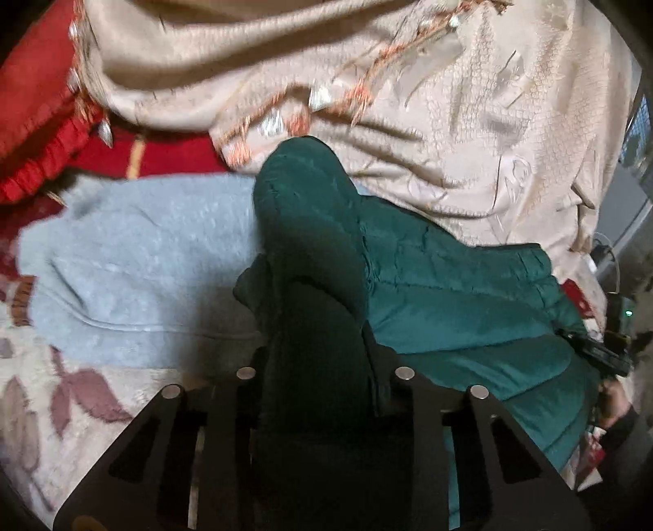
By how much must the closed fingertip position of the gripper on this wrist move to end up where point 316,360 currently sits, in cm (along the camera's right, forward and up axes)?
(-0.2, -5.3, 0.5)

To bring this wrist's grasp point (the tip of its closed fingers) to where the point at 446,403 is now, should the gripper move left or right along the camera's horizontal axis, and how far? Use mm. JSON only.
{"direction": "right", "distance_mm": 41}

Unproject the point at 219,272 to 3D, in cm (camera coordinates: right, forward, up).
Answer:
(-7.7, 17.6, -0.3)

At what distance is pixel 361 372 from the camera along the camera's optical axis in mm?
80

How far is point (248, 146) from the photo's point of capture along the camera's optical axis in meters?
0.207

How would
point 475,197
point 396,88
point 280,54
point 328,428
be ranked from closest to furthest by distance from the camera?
point 328,428 → point 280,54 → point 396,88 → point 475,197

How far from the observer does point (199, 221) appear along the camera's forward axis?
177mm

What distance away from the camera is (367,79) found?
0.205 meters

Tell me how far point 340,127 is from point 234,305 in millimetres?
192

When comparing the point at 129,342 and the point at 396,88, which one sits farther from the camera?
the point at 396,88

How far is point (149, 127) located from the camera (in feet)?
0.580

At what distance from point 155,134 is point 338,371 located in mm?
275

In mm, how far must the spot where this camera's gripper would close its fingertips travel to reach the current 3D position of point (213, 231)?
118

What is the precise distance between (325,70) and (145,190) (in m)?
0.218

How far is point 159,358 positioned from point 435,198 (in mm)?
316

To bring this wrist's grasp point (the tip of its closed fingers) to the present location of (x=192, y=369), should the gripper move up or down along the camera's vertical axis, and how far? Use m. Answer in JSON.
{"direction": "down", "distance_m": 0.027}

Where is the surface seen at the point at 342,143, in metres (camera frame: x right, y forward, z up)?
(0.019, 0.234, 0.126)

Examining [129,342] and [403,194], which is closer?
[129,342]

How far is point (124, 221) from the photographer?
5.72 inches

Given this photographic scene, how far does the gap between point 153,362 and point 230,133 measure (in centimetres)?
19.7

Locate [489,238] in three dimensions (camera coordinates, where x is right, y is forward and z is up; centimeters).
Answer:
(26.9, 34.4, 4.8)

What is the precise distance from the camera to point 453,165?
11.18 inches

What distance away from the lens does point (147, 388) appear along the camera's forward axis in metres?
0.113

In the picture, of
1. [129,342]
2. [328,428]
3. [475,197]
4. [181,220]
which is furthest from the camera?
[475,197]

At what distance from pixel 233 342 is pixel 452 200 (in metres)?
0.297

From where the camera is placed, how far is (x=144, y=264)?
0.144m

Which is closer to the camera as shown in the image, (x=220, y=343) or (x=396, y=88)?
(x=220, y=343)
